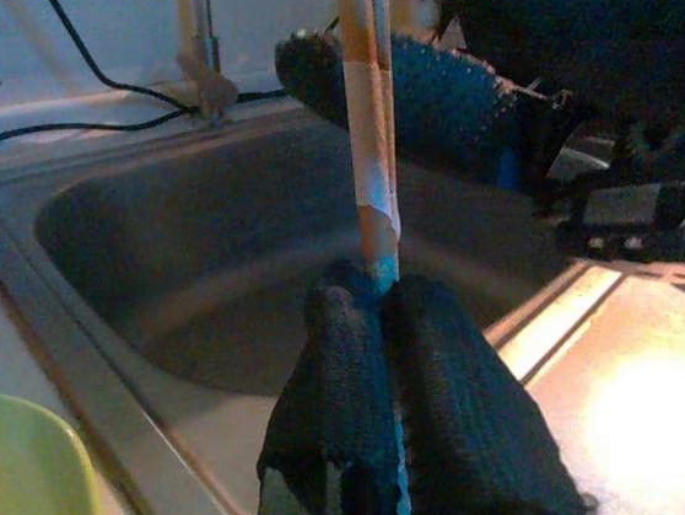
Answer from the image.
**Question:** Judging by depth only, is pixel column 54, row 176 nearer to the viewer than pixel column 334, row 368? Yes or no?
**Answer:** No.

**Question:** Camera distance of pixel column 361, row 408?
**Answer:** I'd say 0.061 meters.

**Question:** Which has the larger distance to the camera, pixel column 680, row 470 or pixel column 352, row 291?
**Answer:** Pixel column 680, row 470 is farther.

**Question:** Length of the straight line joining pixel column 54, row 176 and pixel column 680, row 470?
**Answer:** They're about 0.439 meters apart.

